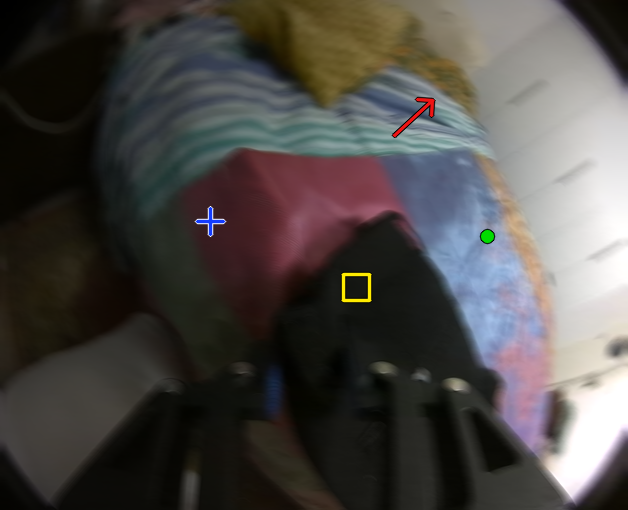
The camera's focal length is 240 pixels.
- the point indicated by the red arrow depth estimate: 0.412 m.
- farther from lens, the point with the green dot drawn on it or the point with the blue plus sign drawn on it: The point with the green dot drawn on it.
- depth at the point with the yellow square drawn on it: 0.133 m.
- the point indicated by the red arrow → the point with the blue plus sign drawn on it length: 0.550 m.
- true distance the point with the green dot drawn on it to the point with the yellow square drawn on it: 0.438 m.
